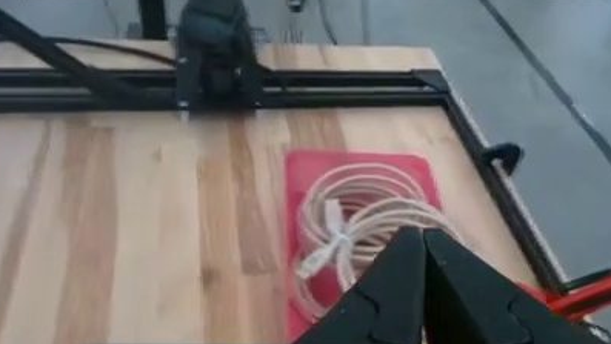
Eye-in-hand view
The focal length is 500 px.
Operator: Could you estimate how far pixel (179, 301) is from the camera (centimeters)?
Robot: 54.6 cm.
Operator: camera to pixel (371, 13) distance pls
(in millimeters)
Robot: Depth: 2971 mm.
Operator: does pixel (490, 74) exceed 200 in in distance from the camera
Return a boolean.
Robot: false
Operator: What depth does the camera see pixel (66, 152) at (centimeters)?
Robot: The camera is 67.6 cm from pixel (66, 152).
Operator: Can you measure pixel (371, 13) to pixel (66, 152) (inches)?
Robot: My estimate is 101.4 in.
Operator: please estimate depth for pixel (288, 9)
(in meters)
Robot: About 1.760 m from the camera.
